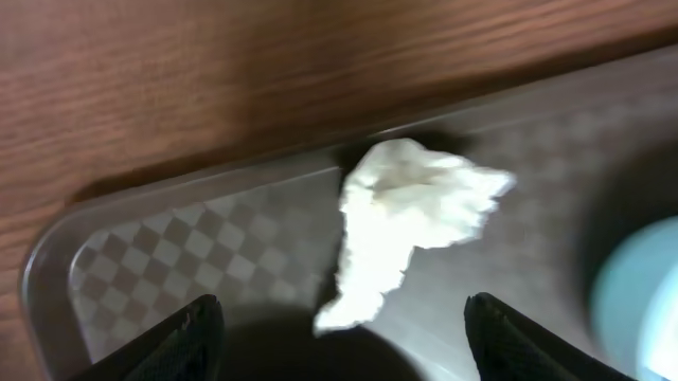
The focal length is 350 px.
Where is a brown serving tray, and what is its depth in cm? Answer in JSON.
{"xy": [159, 276], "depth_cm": 17.9}
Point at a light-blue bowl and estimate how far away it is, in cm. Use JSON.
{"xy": [641, 302], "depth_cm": 14.8}
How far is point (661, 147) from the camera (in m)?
0.171
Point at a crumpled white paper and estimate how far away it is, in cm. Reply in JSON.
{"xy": [408, 216], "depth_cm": 14.3}
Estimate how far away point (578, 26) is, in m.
0.168
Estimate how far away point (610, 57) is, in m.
0.169
